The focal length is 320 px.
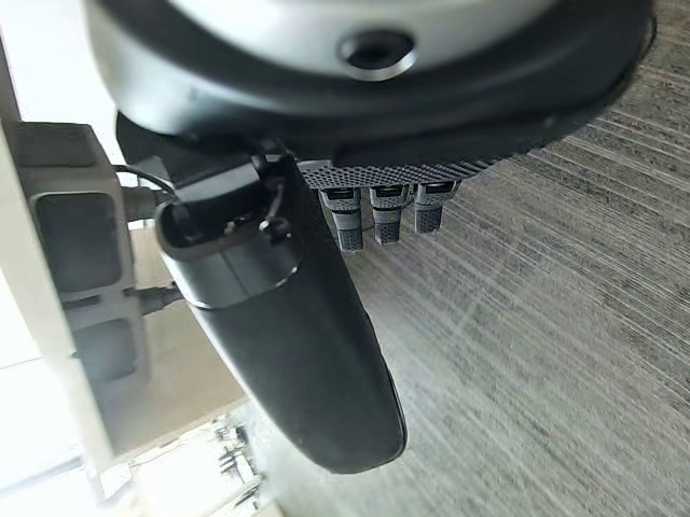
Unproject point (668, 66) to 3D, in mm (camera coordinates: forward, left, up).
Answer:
(430, -443, 278)

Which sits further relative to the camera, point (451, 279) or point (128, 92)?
point (451, 279)

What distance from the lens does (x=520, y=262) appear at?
2.079 ft

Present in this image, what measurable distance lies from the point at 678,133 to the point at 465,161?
23.48 inches

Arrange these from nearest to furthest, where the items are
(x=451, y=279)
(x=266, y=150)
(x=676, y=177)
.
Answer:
(x=266, y=150)
(x=676, y=177)
(x=451, y=279)

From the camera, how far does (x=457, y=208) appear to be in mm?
709

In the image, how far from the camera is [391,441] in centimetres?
9.9

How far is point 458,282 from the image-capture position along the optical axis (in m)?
0.745

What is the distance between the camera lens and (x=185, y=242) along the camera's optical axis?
0.213 feet

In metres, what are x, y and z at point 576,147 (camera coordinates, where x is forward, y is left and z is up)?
(0.530, -0.380, 0.201)

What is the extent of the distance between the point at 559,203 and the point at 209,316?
0.653 metres

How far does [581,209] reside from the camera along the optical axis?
1.781 feet

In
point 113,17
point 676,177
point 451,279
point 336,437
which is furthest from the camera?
point 451,279

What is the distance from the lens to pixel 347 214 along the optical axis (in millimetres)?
154

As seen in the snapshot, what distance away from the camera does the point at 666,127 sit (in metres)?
0.446

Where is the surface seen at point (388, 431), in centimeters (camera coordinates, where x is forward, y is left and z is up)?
(9.7, -1.3, -4.8)

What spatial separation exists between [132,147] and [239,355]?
0.047m

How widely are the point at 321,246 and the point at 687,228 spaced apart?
616 mm

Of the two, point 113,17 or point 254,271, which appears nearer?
point 113,17

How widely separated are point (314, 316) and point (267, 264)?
17mm

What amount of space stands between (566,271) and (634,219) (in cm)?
12.6

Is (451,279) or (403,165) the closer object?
(403,165)

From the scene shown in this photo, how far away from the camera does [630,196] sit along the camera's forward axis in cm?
49.1
